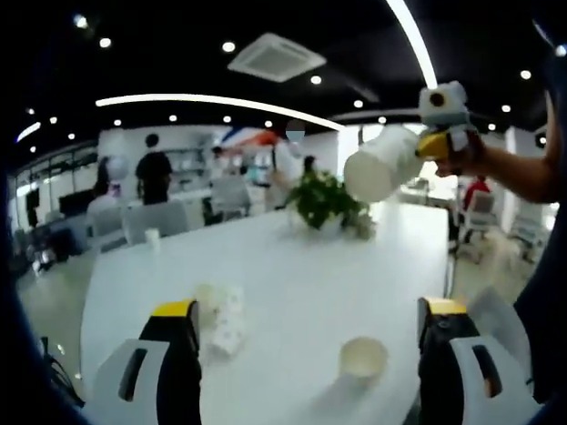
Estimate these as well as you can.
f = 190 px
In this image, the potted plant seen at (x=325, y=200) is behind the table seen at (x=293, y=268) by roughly 0.161 metres.
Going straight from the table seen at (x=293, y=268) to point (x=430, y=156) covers 0.546 metres.
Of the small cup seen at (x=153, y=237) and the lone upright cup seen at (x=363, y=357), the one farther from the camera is the small cup.
